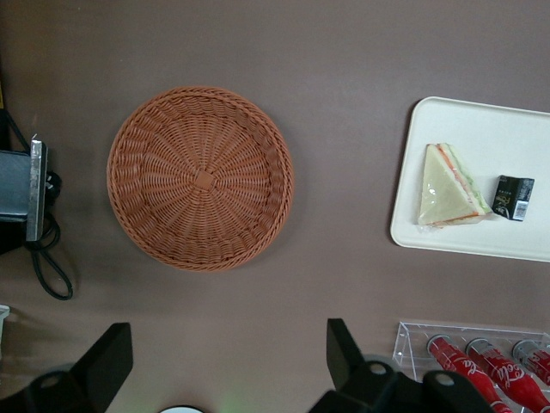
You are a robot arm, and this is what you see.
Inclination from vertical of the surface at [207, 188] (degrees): 88
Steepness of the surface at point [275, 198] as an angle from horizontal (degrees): 57
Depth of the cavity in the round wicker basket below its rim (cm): 4.3
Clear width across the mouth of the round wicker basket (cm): 27.9
